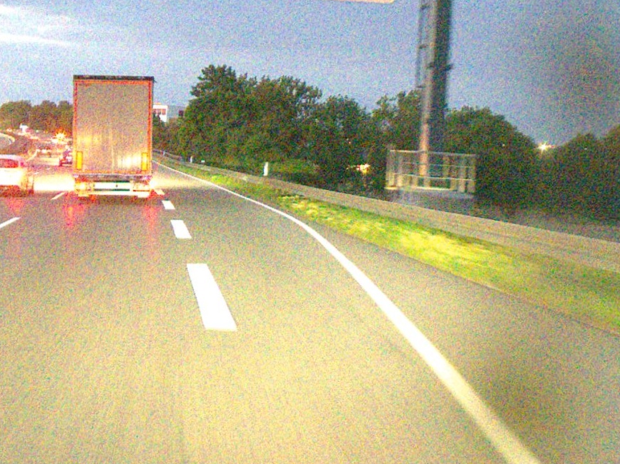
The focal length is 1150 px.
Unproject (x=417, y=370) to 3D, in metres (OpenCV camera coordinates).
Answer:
(0.78, 0.96, 8.59)

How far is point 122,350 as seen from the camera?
9.12 metres

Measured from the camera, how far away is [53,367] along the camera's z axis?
832 centimetres

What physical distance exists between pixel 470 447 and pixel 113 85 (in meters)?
29.9

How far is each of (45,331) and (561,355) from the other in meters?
4.32

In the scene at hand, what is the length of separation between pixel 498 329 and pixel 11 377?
4810mm

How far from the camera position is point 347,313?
11.8 meters

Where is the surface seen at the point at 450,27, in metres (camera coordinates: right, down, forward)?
(3.95, -5.49, 32.63)

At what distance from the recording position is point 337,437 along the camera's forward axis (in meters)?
6.49

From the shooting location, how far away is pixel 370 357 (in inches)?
360

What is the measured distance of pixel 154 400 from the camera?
23.8ft

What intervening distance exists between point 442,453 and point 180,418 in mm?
1571

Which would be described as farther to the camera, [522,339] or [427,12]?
[427,12]

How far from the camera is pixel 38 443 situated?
20.3 feet

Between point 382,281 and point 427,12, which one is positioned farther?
point 427,12

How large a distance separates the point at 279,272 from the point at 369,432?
358 inches

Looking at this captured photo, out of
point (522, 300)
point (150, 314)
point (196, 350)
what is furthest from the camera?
point (522, 300)

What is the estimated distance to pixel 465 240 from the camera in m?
19.0

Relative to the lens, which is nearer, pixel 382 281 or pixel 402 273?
pixel 382 281

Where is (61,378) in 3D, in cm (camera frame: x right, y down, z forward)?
(-171, 96, 790)

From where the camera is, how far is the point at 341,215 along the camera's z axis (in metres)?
26.9

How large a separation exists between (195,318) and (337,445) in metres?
4.75

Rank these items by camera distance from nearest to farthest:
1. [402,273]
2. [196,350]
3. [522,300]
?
[196,350], [522,300], [402,273]
